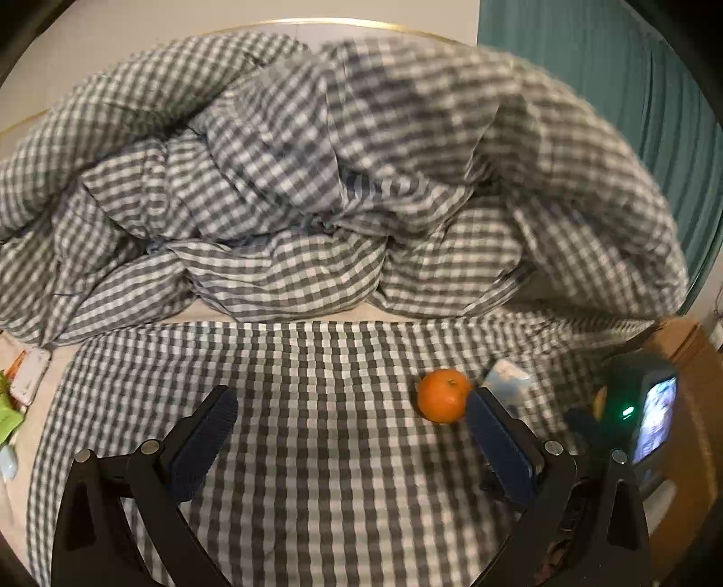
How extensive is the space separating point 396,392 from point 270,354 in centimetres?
14.3

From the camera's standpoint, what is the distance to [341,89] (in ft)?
0.611

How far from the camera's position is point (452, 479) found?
208 millimetres

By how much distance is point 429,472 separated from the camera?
215mm

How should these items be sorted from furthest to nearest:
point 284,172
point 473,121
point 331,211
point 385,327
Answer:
point 385,327 > point 331,211 > point 284,172 > point 473,121

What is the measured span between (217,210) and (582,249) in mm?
416

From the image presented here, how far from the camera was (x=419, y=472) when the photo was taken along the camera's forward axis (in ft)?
0.704

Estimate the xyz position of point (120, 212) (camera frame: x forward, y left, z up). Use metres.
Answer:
(0.250, 0.295, 0.123)

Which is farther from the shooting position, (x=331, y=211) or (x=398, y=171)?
(x=331, y=211)

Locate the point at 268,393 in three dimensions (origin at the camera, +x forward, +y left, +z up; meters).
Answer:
(0.267, 0.085, -0.086)

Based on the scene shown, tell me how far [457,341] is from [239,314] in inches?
10.48

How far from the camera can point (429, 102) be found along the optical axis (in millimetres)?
185

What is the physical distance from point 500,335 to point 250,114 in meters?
0.396

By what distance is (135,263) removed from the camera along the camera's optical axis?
279mm

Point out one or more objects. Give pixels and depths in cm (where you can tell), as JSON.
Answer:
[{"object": "teal curtain", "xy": [633, 81]}, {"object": "crumpled grey-checked duvet", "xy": [339, 180], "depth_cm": 24.1}, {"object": "box", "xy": [696, 406]}, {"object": "tissue pack", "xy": [505, 379], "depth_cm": 26.4}, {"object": "mandarin", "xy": [443, 395], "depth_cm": 23.7}]

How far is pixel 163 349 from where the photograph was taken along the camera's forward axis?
287mm

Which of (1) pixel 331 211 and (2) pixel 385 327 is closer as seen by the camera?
(1) pixel 331 211

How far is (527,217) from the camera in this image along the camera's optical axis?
263 mm
